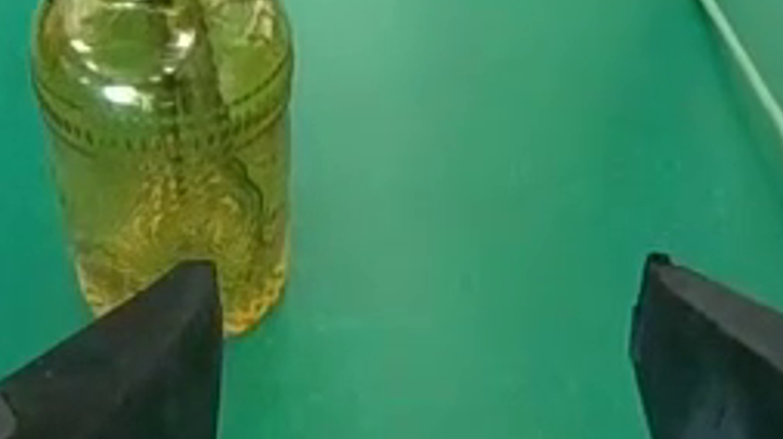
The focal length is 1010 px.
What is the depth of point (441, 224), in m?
0.322
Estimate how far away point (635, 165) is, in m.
0.347
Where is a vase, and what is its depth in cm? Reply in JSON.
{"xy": [159, 38], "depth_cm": 22.5}
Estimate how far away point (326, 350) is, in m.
0.283
